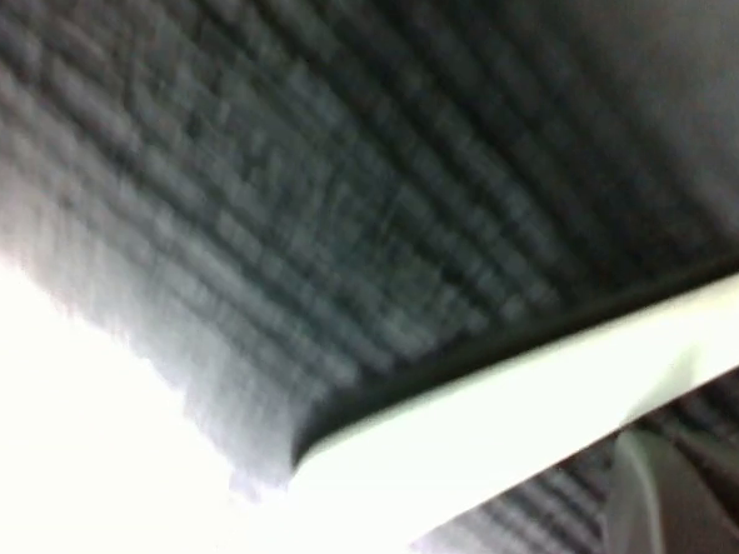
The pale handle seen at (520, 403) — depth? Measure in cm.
Roughly 13.2 cm

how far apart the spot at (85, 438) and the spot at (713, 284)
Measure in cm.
Roughly 10.8 cm

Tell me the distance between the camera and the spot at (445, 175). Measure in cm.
Roughly 11.5 cm

